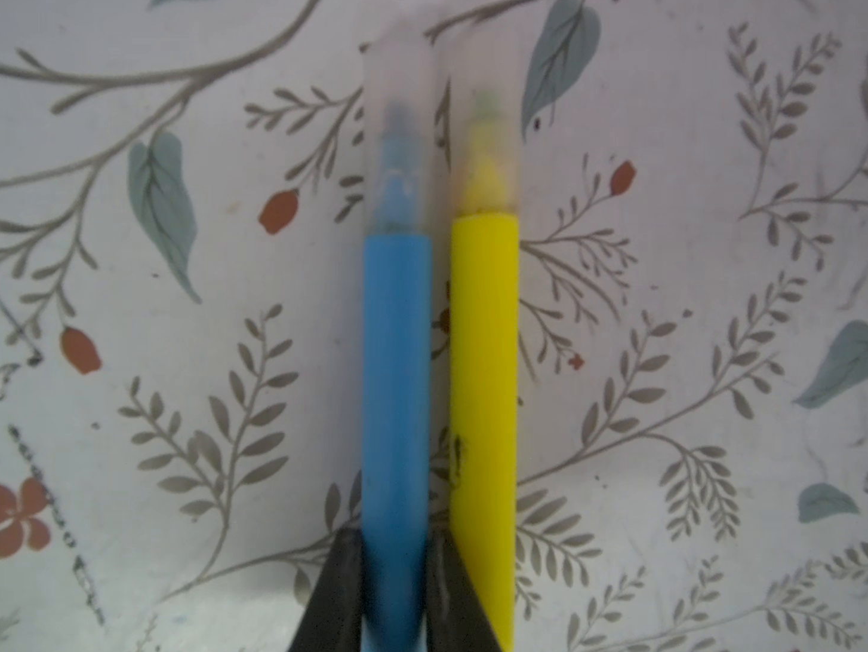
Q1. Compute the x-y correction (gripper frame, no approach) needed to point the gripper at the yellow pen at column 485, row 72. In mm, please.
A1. 22mm to the right, then 94mm up.

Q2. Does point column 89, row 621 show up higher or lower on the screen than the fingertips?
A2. Lower.

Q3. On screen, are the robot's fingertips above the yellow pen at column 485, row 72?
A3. No.

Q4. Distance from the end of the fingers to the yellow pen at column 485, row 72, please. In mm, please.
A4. ~107mm.

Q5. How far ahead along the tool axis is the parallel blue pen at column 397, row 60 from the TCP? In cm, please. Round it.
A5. ~4cm.

